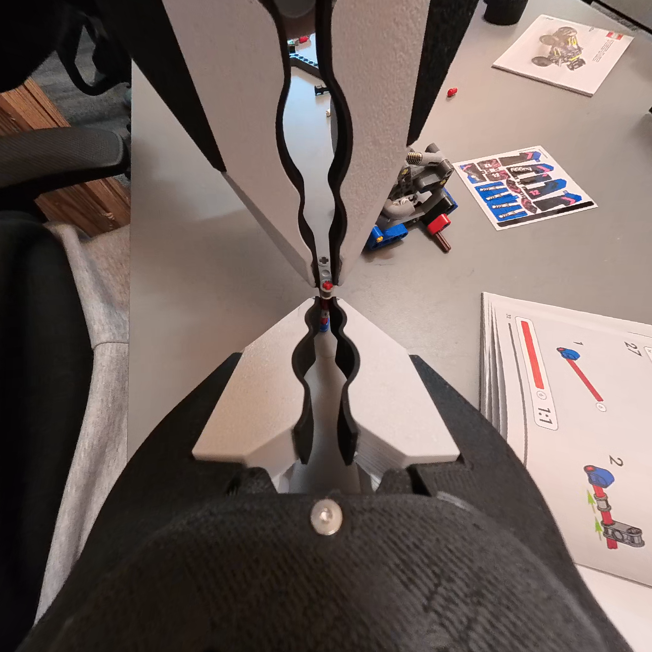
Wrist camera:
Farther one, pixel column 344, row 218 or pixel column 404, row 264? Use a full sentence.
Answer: Of pixel column 344, row 218 and pixel column 404, row 264, the one farther from the camera is pixel column 404, row 264.
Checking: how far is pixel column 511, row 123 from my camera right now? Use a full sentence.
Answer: Pixel column 511, row 123 appears at a camera distance of 10.2 in.
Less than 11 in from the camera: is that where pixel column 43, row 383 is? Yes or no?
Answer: yes
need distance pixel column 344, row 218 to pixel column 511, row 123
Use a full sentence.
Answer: As the crow flies, pixel column 344, row 218 to pixel column 511, row 123 is 10.7 in.
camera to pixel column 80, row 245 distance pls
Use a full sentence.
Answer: Pixel column 80, row 245 has a depth from the camera of 11.2 in.
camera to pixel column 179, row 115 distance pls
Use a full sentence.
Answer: The camera sees pixel column 179, row 115 at a depth of 3.0 in.
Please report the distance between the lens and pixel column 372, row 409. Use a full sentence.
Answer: The depth of pixel column 372, row 409 is 2.9 in.
